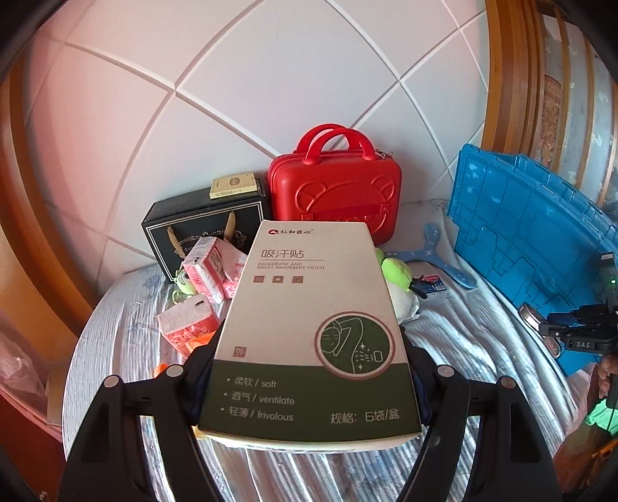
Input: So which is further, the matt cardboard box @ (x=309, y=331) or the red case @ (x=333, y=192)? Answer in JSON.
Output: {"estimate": "red case"}
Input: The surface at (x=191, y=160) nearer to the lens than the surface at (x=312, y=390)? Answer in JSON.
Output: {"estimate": false}
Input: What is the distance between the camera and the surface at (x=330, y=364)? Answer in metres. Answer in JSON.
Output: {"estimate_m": 0.082}
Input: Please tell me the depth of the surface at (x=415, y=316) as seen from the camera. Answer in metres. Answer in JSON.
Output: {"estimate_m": 0.424}
